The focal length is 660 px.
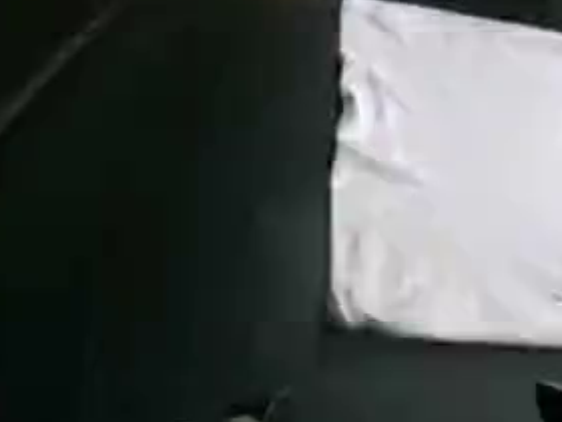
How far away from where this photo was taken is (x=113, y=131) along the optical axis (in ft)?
1.635

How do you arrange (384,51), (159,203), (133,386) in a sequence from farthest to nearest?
1. (384,51)
2. (159,203)
3. (133,386)

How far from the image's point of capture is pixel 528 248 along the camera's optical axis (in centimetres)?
40.1

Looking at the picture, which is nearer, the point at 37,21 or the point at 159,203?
the point at 159,203

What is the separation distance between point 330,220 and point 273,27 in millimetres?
334

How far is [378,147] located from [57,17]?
1.178ft

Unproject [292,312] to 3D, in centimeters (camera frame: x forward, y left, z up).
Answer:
(34.8, -0.7, -5.3)

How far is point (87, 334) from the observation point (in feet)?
1.080

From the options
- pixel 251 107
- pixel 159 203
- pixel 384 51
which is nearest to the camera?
pixel 159 203

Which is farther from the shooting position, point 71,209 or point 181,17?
point 181,17

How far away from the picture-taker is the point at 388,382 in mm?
306

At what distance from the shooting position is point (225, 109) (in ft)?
1.783

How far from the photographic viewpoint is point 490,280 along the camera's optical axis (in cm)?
37.1

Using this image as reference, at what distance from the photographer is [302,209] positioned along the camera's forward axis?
42.9cm

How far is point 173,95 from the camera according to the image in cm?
55.7

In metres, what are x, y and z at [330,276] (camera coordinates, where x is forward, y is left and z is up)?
(0.374, -0.029, -0.037)

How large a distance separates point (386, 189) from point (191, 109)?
17.6cm

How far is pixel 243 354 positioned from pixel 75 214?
151mm

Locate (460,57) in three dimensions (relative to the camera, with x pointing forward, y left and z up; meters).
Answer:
(0.656, -0.182, 0.155)

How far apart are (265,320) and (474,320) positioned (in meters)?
0.110

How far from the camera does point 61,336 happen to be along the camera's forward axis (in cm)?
32.7

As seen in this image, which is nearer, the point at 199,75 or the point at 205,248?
the point at 205,248
